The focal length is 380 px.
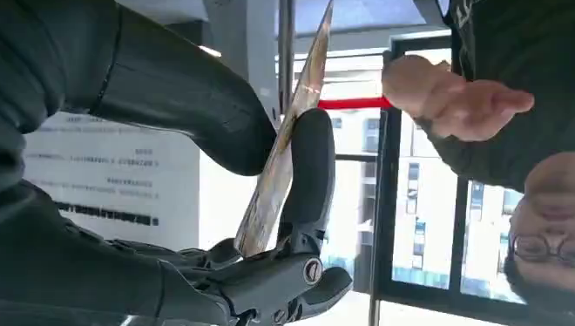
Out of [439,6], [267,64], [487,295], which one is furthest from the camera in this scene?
[487,295]

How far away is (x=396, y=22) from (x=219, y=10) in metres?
2.06

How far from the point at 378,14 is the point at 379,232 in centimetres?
176.5

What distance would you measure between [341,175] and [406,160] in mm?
624

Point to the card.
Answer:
(286, 132)

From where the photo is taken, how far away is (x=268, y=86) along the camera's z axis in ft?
4.62

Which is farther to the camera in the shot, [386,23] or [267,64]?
[386,23]

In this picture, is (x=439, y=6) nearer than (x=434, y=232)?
Yes

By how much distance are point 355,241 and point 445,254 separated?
78.6cm

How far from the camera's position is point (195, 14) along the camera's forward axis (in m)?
2.97

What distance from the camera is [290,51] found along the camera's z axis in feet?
5.50

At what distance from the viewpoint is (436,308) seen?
3.05 m

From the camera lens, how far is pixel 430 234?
3207 millimetres

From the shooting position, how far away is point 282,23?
1622mm

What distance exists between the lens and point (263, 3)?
1385mm

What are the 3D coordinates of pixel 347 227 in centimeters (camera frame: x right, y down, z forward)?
(56.5, 61.0, 356.1)

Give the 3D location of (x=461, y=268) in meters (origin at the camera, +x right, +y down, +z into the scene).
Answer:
(1.431, 0.866, 3.063)

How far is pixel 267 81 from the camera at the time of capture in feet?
4.60
